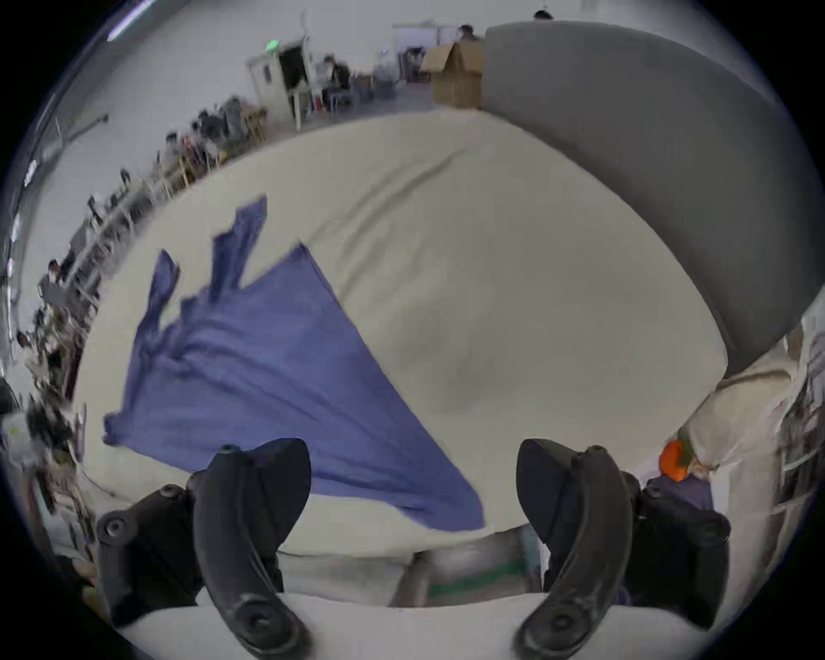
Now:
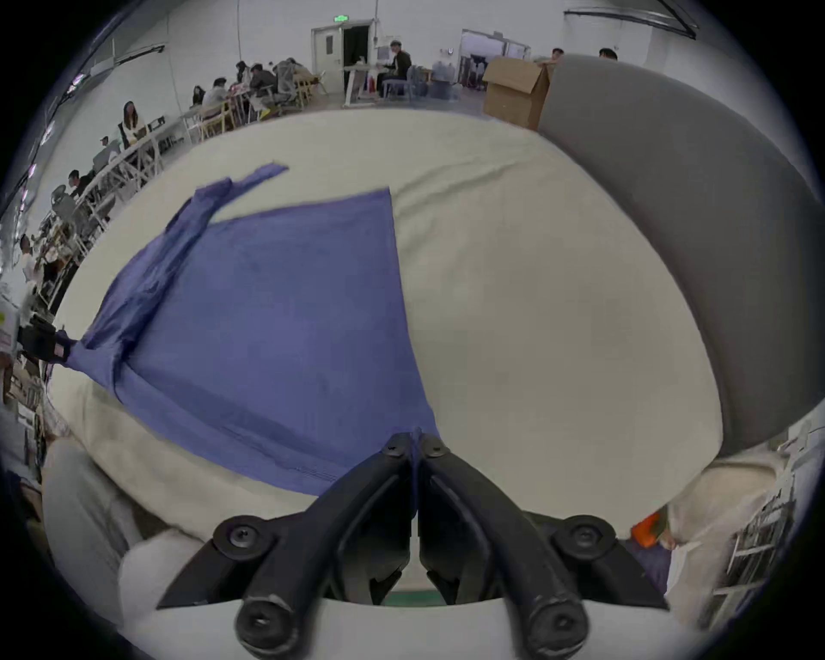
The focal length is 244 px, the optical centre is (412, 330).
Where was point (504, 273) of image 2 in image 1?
[463, 254]
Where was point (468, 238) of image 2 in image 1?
[426, 232]
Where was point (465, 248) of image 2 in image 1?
[425, 241]
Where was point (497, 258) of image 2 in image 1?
[455, 243]
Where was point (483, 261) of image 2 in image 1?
[442, 249]
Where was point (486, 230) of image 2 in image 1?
[441, 220]
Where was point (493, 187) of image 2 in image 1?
[444, 177]
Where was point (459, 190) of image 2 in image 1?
[412, 190]
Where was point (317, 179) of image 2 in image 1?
[286, 212]
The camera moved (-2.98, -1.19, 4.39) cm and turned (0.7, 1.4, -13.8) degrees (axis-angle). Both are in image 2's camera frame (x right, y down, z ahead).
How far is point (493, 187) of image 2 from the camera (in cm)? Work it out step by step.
Match in image 1: (444, 177)
Lens distortion: too large to triangulate
Depth by eye ~ 40.7 cm
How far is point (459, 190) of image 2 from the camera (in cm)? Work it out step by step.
Match in image 1: (412, 190)
Lens distortion: too large to triangulate
Depth by eye ~ 38.4 cm
